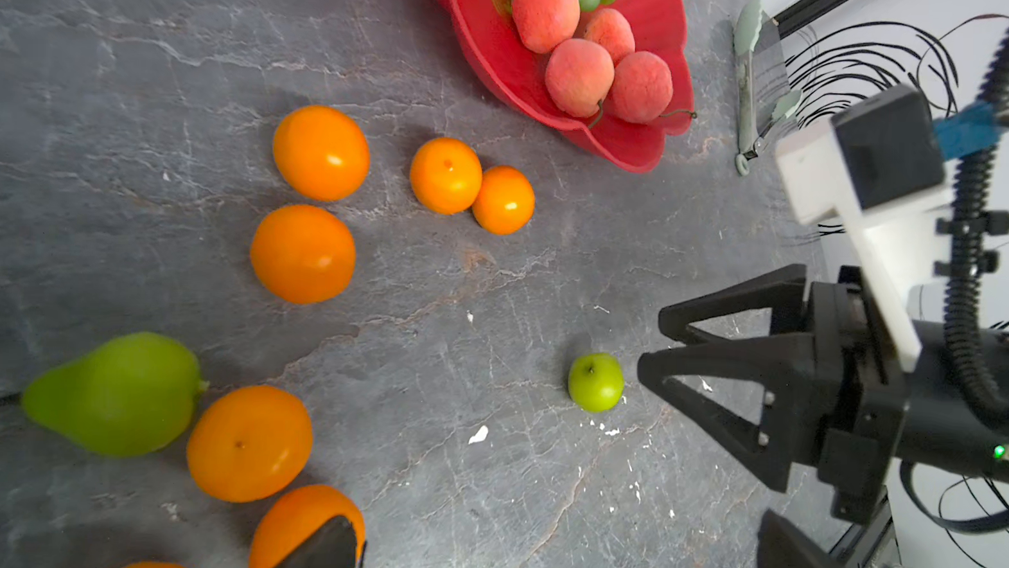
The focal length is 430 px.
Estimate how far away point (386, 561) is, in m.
0.170
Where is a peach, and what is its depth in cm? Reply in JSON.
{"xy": [543, 1], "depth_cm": 24.9}
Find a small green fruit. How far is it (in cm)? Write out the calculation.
Location: (115, 400)
Opposite edges: (93, 350), (144, 453)
Span in the image = √((144 - 93)² + (453 - 350)²) = 115 px
Physical span ≈ 2.8 cm
Distance from the camera = focal length · physical span / span in the image = 430 · 2.8 / 115 = 10.5 cm
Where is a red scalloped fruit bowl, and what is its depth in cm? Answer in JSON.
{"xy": [637, 151], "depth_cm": 27.5}
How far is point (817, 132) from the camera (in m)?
0.158
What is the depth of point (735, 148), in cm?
50.3
